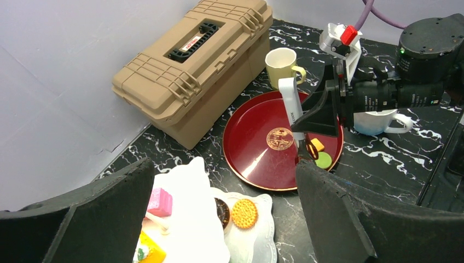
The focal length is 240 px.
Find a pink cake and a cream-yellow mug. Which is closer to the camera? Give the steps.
Pink cake: pixel (160, 204), depth ≈ 29.4 cm
Cream-yellow mug: pixel (282, 68), depth ≈ 61.7 cm
Comparison: 29.4 < 61.7
Closer: pink cake
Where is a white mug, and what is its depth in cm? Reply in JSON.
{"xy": [372, 121], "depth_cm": 52.2}
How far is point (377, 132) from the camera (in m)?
0.55
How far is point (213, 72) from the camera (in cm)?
56.9
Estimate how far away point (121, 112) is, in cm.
72.5
